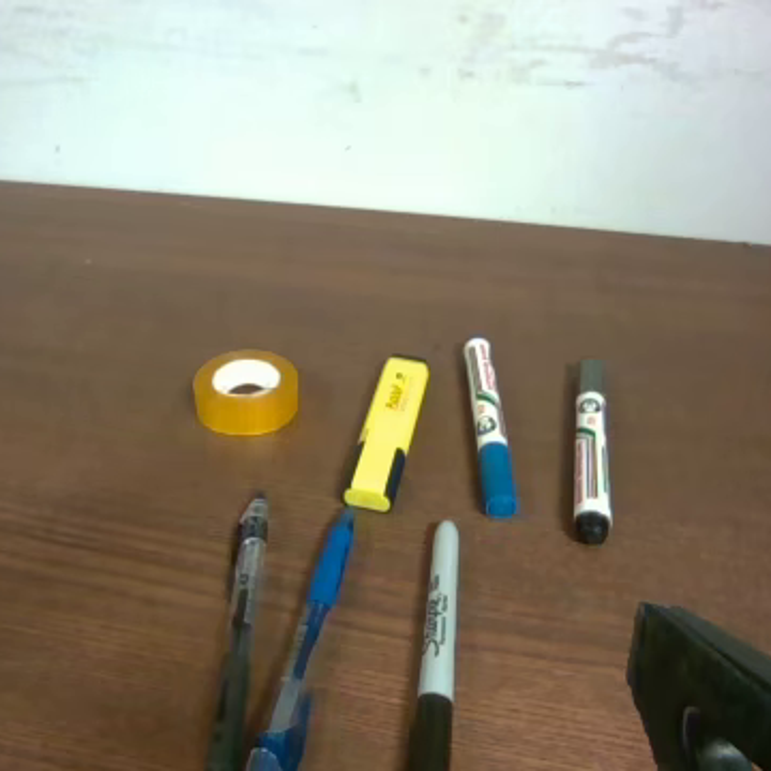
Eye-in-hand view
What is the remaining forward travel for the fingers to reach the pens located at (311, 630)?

133mm

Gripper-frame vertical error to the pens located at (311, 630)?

down 128mm

